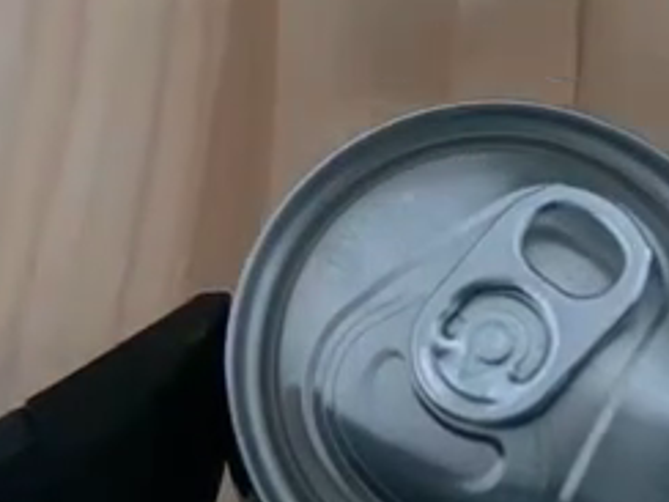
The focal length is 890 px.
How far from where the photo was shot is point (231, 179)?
1.124 feet

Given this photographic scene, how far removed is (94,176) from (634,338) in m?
0.30

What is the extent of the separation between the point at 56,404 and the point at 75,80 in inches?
12.40

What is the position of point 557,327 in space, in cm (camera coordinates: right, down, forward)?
(2.2, 0.7, 8.6)

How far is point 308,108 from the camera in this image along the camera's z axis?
342 millimetres

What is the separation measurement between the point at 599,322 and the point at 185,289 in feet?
0.86

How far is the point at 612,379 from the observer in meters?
0.09

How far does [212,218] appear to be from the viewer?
34.0 cm

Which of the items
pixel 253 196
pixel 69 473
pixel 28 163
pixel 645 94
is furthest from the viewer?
pixel 28 163

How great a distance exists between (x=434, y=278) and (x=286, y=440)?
2.2 centimetres

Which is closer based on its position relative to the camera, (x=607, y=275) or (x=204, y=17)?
(x=607, y=275)

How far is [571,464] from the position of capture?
0.08 m

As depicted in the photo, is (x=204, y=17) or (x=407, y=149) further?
(x=204, y=17)

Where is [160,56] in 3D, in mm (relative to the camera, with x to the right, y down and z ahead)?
(-70, -79, 364)

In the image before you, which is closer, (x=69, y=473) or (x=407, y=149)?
(x=69, y=473)

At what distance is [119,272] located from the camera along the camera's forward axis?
34.4 centimetres

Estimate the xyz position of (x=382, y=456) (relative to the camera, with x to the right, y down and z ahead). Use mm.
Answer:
(5, 20, 87)

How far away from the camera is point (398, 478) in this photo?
3.40 inches

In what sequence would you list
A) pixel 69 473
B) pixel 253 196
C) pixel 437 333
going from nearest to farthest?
pixel 69 473 < pixel 437 333 < pixel 253 196

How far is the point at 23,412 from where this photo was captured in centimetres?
7.7

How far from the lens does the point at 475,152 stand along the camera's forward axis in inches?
3.86

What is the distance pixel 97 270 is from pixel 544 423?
0.28 metres

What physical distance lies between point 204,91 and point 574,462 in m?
0.29
